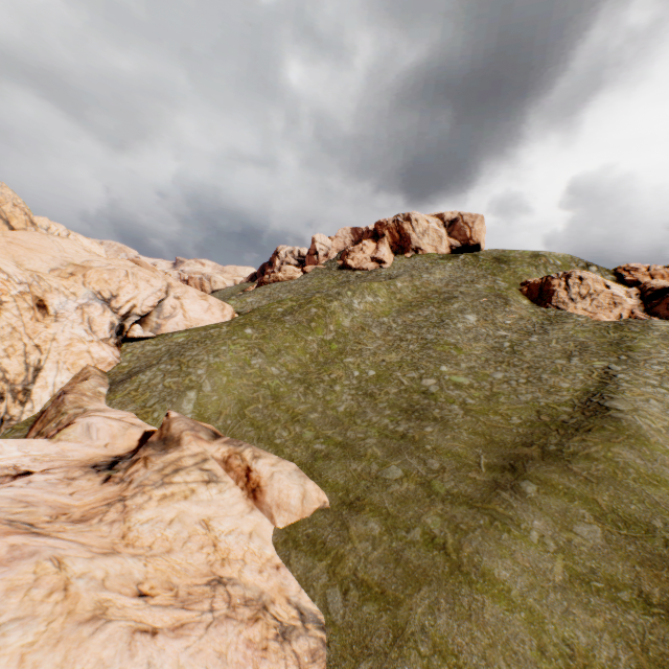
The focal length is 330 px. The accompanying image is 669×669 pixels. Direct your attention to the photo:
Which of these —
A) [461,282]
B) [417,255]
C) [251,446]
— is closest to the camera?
[251,446]

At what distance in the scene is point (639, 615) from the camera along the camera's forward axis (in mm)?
10797

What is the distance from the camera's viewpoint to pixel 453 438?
21438mm

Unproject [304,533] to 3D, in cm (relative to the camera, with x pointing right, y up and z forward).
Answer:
(-133, -891, 1497)

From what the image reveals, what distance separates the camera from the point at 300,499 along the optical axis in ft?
52.9

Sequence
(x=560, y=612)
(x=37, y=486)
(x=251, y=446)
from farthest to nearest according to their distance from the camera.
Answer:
(x=251, y=446), (x=37, y=486), (x=560, y=612)

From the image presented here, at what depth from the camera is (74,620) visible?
678 cm

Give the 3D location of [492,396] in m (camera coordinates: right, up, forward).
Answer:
(12.58, -4.94, 26.56)

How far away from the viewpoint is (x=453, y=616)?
425 inches

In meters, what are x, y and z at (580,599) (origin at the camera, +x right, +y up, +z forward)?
(8.38, -9.02, 11.38)

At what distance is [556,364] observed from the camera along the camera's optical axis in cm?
3073

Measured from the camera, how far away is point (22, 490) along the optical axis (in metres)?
13.1

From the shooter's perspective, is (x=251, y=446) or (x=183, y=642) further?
(x=251, y=446)

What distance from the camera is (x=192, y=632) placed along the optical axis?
8.00 meters

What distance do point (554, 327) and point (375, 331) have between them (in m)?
21.2

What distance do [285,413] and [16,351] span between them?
20.5m

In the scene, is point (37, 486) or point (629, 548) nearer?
point (629, 548)

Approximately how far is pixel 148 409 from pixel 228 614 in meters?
18.4

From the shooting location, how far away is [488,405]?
25344mm

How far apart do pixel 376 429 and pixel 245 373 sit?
1335cm

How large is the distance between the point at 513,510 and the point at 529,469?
10.6 feet

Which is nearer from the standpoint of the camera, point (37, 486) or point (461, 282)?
point (37, 486)

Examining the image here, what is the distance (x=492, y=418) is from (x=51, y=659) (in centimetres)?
2373
